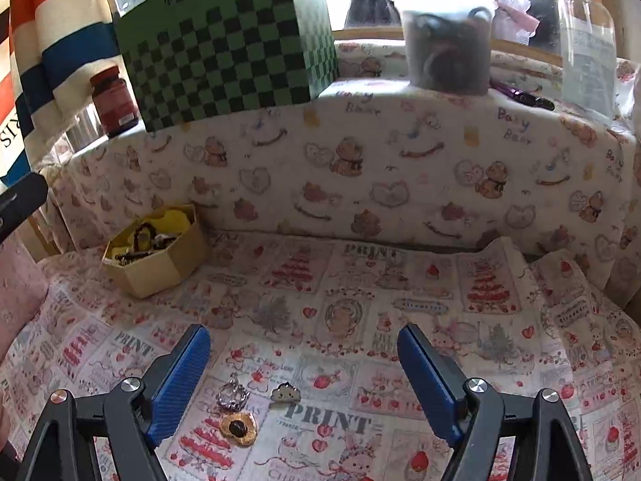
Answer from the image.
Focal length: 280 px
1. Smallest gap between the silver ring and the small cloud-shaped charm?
Roughly 1.7 cm.
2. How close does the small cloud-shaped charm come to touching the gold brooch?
Roughly 1.7 cm.
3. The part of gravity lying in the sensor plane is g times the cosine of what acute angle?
Roughly 36°.
